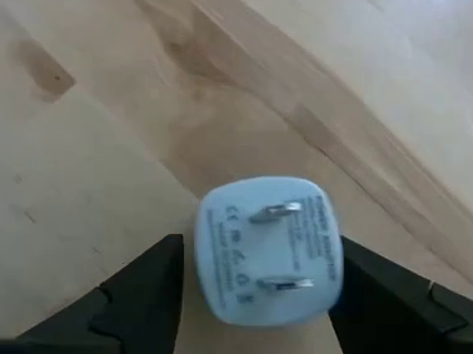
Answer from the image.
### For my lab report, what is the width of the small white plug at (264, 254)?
Around 0.032 m

